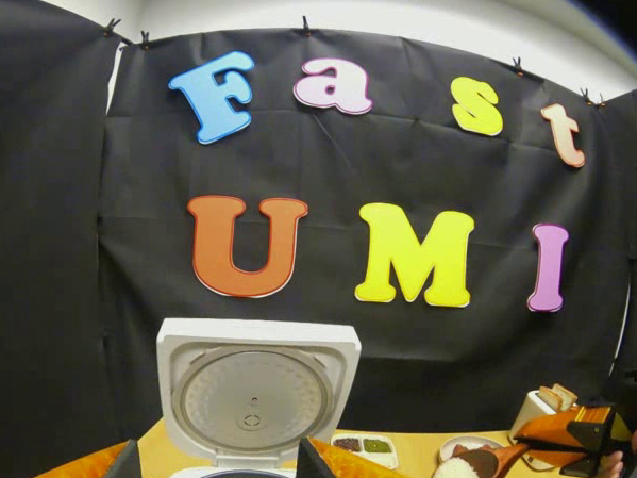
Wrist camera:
Pick the nearer of the surface at (345, 281) and the surface at (29, 234).
the surface at (29, 234)

Depth reading at the surface at (409, 367)?
83.5 cm

What's the camera's distance to the surface at (56, 295)?
63.4 cm

If I'm looking through this camera, how far away is the surface at (197, 109)?
89.7 cm

Camera distance of the surface at (270, 275)?
85.2 cm

Compute the depth of the surface at (184, 396) in camera coordinates.
32.8 cm

